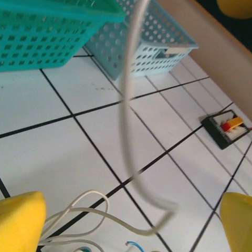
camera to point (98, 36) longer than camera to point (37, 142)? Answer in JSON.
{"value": true}
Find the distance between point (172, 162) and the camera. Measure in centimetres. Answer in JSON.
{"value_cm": 29.2}
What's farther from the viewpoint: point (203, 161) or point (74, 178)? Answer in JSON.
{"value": "point (203, 161)"}
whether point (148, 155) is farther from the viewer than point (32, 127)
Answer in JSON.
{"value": true}
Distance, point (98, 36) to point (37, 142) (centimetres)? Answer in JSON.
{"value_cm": 19.8}
